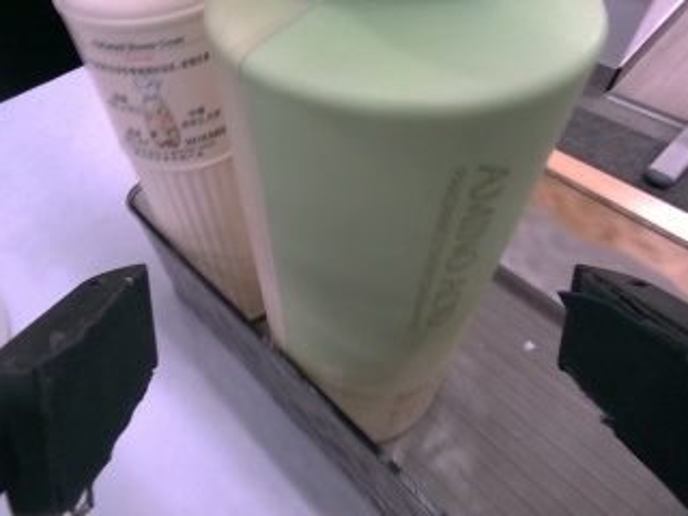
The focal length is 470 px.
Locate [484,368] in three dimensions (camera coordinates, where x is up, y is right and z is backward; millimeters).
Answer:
(-56, 71, -243)

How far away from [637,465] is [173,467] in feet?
0.690

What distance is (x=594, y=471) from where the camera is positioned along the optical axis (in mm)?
215

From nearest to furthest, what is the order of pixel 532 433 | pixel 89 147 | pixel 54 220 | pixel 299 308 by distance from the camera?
pixel 299 308 → pixel 532 433 → pixel 54 220 → pixel 89 147

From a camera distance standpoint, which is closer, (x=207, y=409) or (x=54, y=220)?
(x=207, y=409)

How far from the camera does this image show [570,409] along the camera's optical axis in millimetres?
231

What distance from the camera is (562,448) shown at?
22.0 centimetres

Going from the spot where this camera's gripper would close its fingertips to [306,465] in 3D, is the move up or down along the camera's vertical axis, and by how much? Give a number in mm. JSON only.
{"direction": "down", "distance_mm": 89}

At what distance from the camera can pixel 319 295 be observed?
12.3 centimetres

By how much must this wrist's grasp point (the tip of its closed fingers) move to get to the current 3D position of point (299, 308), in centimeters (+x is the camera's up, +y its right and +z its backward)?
(-0.8, -1.5, -2.1)

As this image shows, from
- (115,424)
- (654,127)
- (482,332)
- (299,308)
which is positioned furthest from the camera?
(654,127)

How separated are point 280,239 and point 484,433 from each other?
0.534ft

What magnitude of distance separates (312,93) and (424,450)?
0.616 feet

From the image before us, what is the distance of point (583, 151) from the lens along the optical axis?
51.39 inches

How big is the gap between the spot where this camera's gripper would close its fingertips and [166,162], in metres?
0.085

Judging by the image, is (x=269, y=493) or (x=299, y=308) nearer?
(x=299, y=308)

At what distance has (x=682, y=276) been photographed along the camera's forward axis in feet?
0.679

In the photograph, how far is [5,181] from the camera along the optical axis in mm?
319

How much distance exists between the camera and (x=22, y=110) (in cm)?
36.8

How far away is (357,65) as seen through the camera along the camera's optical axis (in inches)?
3.06

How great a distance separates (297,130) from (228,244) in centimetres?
11.9

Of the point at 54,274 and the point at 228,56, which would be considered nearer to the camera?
the point at 228,56

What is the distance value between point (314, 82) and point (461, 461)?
0.635ft

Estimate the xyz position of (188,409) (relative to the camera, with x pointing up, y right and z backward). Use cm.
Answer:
(-7.5, -7.7, -22.7)

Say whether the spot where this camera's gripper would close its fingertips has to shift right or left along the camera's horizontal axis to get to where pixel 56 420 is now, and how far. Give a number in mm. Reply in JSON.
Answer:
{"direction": "left", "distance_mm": 40}

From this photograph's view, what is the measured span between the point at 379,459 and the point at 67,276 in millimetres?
226

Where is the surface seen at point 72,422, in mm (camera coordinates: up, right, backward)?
(-23, -39, -64)
